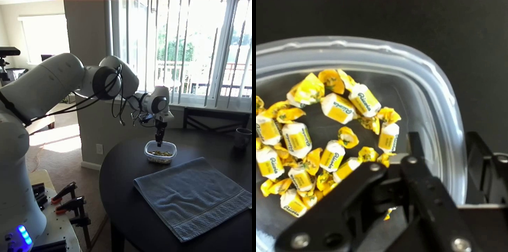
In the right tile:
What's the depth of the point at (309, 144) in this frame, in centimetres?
19.9 cm or so.

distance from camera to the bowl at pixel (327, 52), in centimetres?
It's roughly 13.3 cm from the lens.

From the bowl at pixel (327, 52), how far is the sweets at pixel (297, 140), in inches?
Somewhere around 3.3 in.

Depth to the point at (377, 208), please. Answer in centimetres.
That's 12.0 cm.

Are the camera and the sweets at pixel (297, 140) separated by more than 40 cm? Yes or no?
No.

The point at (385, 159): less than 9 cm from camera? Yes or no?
No.

